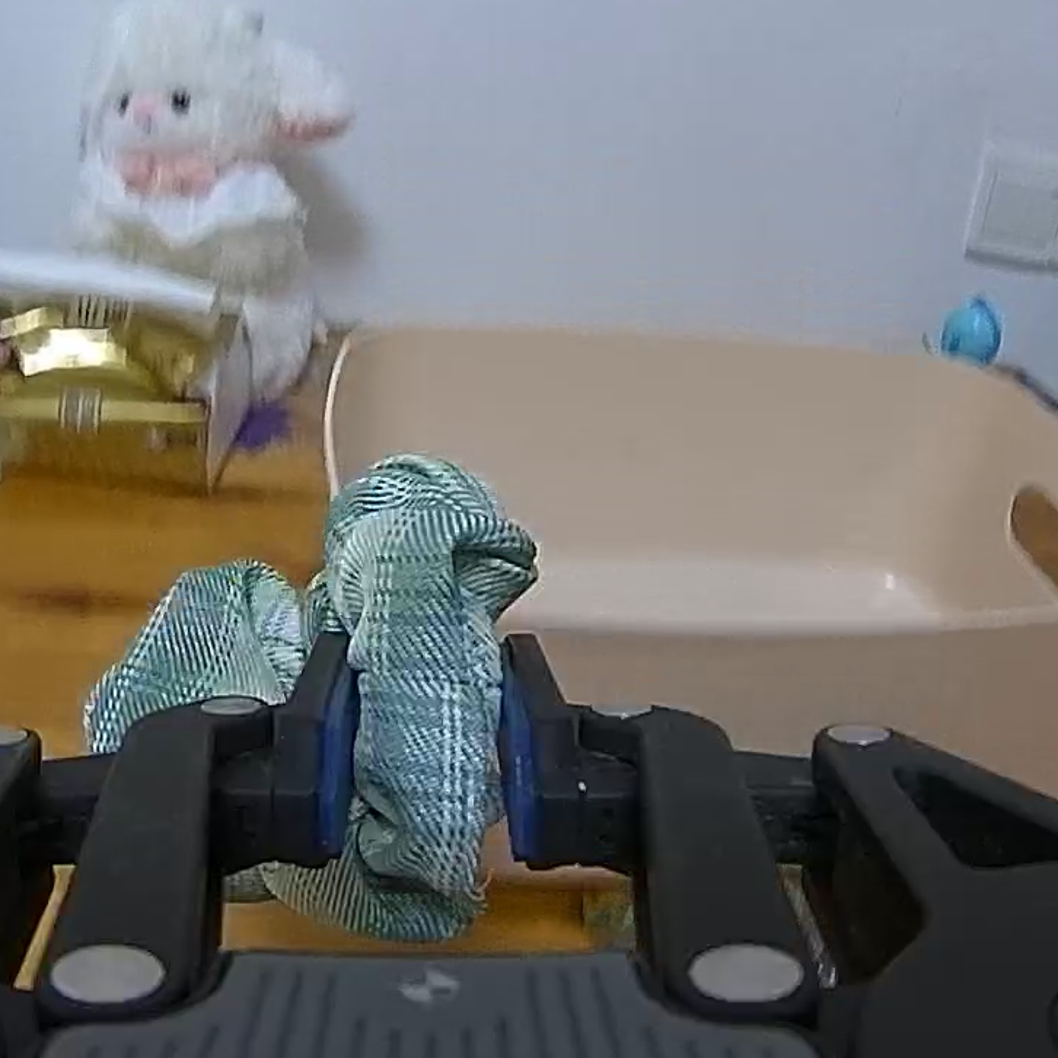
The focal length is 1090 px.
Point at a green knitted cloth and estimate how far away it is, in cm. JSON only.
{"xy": [423, 554], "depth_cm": 14.5}
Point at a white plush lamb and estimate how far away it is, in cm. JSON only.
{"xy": [196, 101], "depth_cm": 57.8}
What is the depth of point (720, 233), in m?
0.754
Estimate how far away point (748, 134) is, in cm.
72.5
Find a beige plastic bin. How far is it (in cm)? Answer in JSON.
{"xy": [787, 541], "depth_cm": 48.5}
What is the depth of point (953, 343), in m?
0.732
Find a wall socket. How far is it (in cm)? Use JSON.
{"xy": [1038, 206], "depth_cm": 76.3}
